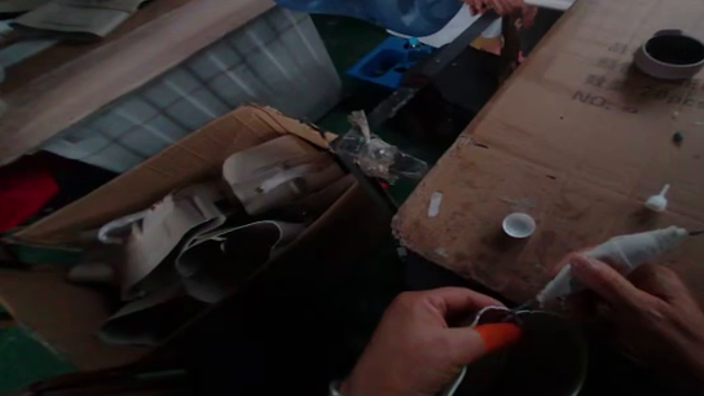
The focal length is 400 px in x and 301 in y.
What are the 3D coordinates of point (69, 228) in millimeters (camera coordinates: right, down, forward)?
(-624, 76, 1105)

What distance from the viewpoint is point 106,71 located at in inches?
35.58

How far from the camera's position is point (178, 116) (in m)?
1.029

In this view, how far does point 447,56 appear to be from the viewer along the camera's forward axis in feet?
1.828

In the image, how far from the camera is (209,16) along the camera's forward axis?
3.048 feet

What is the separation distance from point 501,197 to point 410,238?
11.0cm

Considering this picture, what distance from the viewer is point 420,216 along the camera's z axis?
0.435 m

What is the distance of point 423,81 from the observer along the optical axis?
0.533 m

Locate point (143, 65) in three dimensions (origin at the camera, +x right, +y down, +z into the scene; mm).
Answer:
(-421, -365, 883)

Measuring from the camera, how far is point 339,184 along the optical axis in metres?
0.953

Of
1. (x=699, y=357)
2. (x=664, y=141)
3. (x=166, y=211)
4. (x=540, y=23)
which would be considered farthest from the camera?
(x=166, y=211)

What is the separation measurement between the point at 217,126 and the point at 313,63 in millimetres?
383

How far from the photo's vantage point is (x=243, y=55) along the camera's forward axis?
101.2cm

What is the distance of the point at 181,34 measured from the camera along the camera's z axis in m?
0.919

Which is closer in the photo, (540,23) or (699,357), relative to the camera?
(699,357)

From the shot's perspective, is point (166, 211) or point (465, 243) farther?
point (166, 211)

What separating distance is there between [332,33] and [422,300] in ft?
5.628

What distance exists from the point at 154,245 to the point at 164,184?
21.2 cm

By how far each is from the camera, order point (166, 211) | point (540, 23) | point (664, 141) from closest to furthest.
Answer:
1. point (664, 141)
2. point (540, 23)
3. point (166, 211)

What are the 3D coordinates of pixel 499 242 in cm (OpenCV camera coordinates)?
(14.6, 5.8, 39.5)

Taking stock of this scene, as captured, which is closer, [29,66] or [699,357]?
[699,357]

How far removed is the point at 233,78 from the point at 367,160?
716mm

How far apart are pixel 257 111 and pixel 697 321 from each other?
0.990 m
